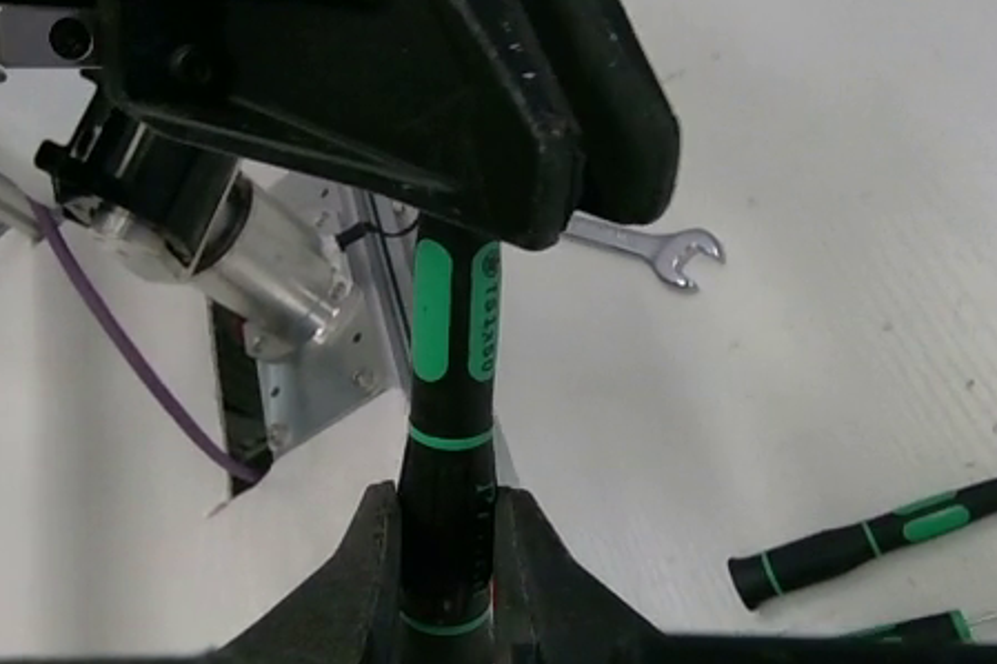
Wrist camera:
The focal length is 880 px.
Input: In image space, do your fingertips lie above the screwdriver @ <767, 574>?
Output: Yes.
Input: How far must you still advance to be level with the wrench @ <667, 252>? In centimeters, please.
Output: 22 centimeters.
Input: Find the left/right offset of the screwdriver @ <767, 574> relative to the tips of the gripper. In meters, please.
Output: Right: 0.11 meters.
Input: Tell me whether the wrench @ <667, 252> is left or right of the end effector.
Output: Right.
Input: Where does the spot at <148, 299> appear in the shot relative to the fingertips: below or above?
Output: Above.
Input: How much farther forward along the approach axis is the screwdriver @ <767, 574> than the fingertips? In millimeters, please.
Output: 65 millimeters.
